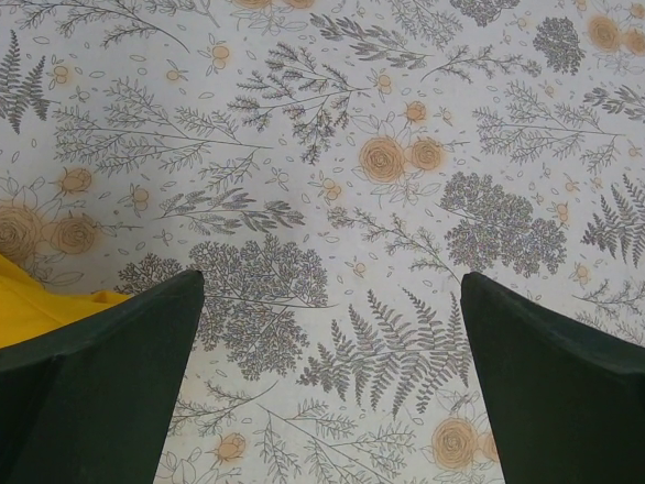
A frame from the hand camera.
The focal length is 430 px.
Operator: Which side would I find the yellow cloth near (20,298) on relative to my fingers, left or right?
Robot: Left, as far as I can tell.
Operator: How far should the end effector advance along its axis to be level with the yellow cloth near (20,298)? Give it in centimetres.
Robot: I'd say 3.2 centimetres.
